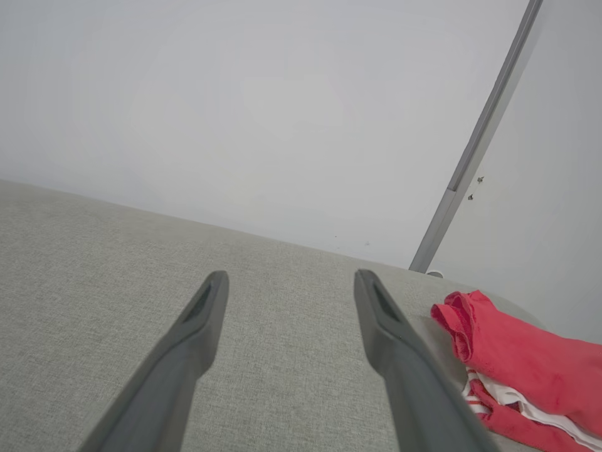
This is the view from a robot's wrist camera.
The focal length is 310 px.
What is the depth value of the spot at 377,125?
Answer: 0.552 m
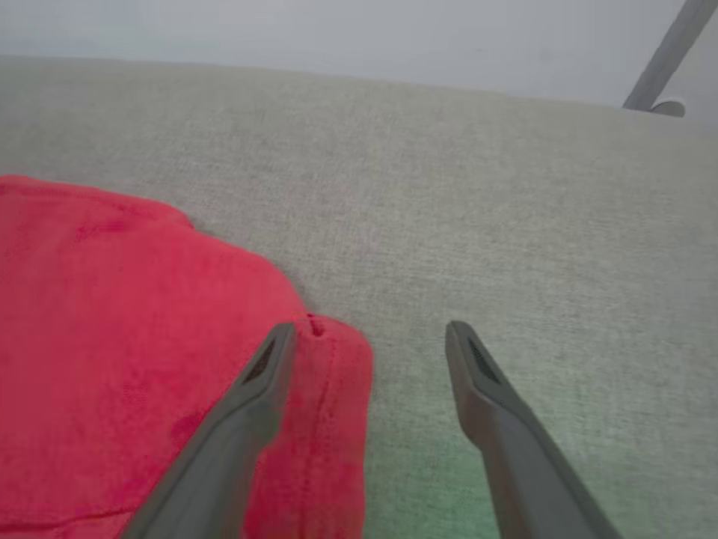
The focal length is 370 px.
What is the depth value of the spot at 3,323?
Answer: 0.141 m
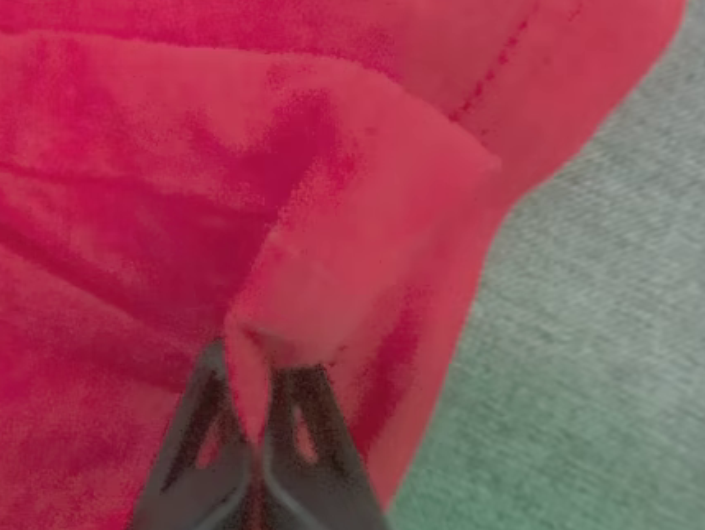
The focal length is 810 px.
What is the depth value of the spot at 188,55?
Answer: 0.106 m
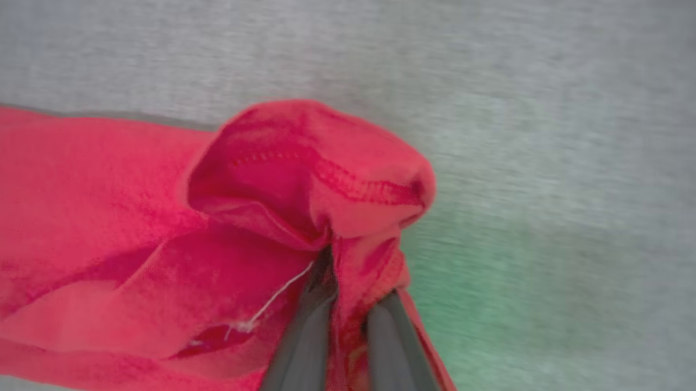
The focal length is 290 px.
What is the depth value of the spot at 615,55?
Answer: 0.112 m
